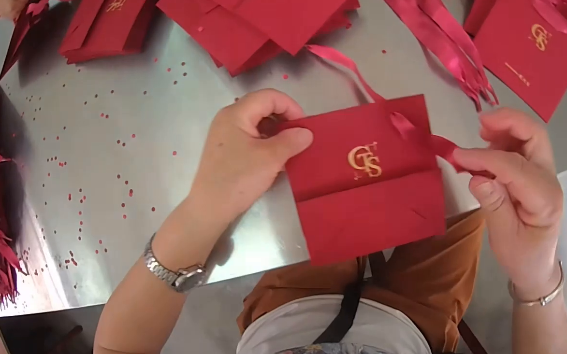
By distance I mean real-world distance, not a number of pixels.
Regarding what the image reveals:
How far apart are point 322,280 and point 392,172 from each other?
226 millimetres

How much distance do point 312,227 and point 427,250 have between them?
309 mm

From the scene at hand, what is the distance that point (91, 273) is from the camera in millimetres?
311

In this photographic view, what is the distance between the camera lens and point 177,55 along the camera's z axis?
0.315 metres

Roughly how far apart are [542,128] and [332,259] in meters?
0.218

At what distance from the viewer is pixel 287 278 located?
0.429 meters

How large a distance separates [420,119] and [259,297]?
0.346 m

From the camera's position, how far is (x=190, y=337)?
1.011 metres

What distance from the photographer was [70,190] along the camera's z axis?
12.73 inches

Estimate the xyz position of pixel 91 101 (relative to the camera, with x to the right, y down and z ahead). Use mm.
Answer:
(-259, -104, 328)

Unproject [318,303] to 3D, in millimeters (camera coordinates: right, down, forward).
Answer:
(46, 173, 377)

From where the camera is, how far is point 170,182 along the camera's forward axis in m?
0.305

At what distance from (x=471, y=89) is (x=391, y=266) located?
376 millimetres

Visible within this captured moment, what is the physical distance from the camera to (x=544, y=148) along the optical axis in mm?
133

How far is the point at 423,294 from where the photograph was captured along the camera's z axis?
0.416m

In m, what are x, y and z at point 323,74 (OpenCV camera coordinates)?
(0.042, -0.112, 0.309)

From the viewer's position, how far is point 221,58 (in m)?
0.270
